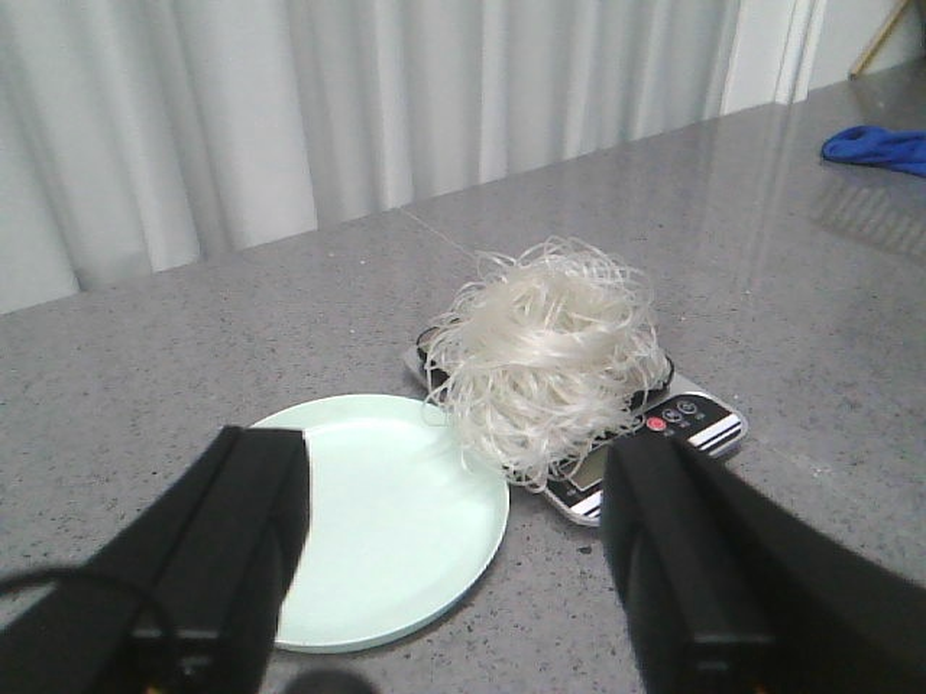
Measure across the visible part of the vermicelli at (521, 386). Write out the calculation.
Actual size ≈ 15.1 cm
Opposite edges: (470, 453), (618, 263)
Size in the image = √((618 - 470)² + (453 - 263)²) = 241 px
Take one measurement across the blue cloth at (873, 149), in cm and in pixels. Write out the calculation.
Actual size ≈ 5.4 cm
Opposite edges: (872, 167), (876, 126)
Size in the image = √((876 - 872)² + (167 - 126)²) = 41 px
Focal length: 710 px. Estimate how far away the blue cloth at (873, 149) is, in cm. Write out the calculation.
Distance from the camera = focal length × actual size / size in the image = 710 × 5.4 / 41 = 93.5 cm
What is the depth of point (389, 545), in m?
0.388
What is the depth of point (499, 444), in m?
0.400
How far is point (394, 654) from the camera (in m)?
0.337
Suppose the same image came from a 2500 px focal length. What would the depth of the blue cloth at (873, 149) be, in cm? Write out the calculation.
Distance from the camera = focal length × actual size / size in the image = 2500 × 5.4 / 41 = 329.3 cm
